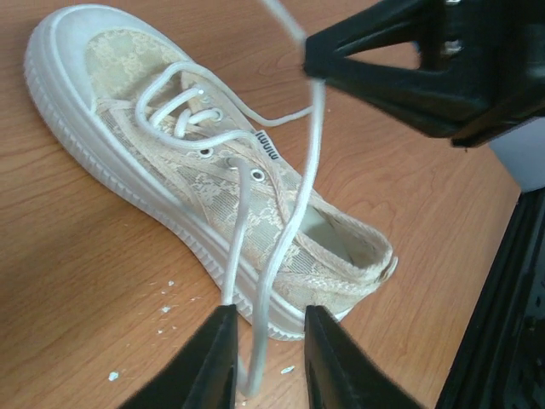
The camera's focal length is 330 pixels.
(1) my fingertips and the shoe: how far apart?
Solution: 0.128 m
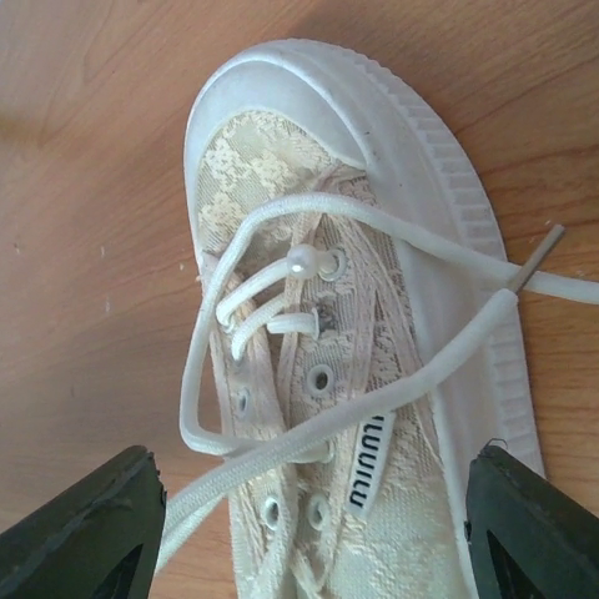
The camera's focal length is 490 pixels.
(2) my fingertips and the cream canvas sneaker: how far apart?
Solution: 0.040 m
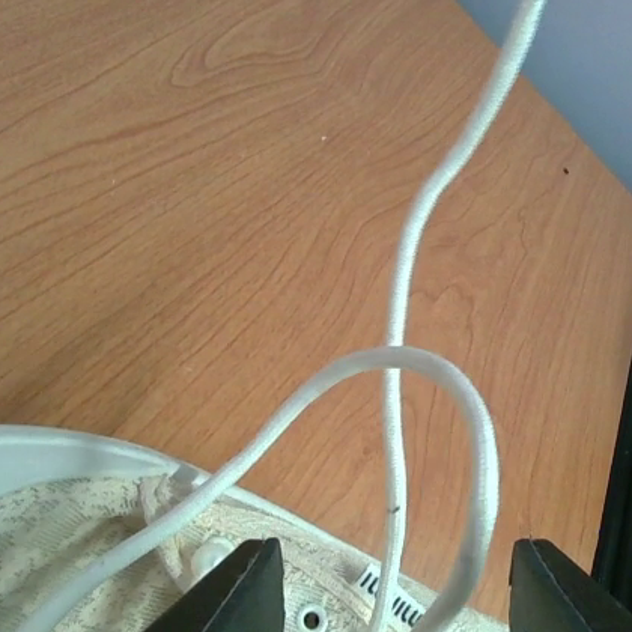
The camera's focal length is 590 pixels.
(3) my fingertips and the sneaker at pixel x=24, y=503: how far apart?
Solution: 0.093 m
